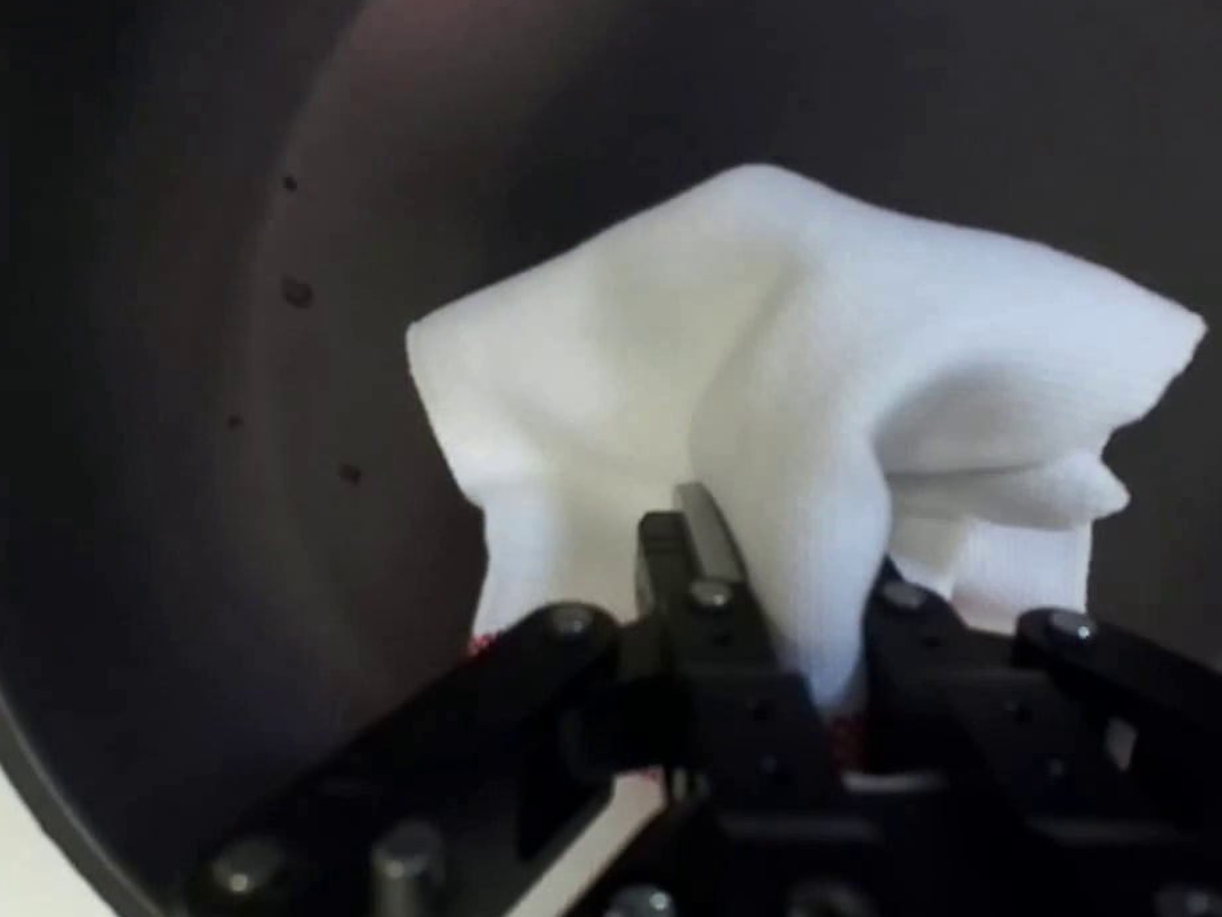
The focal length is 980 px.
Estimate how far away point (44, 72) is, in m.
0.14
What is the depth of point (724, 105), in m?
0.18
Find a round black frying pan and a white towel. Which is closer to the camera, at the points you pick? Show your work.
Round black frying pan: at (217, 161), depth ≈ 17.9 cm
White towel: at (814, 352), depth ≈ 13.6 cm
Depths: 13.6 < 17.9
Closer to the camera: white towel
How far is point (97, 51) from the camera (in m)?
0.15
